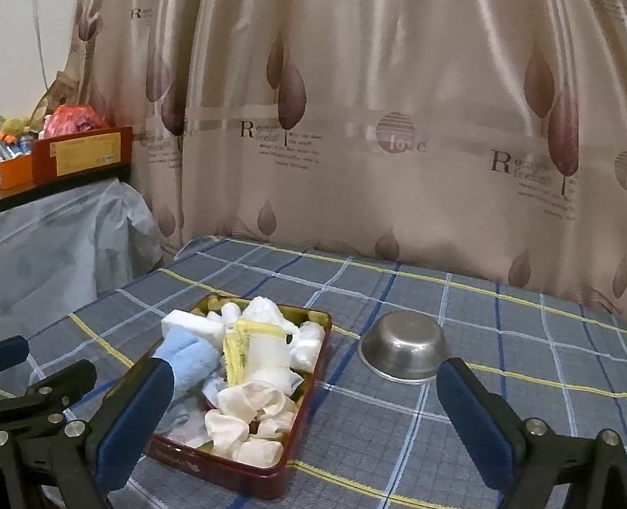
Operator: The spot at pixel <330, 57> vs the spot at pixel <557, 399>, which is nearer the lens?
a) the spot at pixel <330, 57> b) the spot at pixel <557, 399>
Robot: b
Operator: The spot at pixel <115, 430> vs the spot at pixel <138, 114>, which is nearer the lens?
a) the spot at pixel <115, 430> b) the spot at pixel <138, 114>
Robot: a
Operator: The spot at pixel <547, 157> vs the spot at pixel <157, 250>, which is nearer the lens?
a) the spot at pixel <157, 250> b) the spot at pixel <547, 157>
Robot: b
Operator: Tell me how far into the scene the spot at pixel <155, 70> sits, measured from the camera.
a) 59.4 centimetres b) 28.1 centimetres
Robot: a
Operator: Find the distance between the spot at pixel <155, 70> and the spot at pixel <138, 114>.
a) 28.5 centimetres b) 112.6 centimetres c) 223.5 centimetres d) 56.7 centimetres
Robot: a
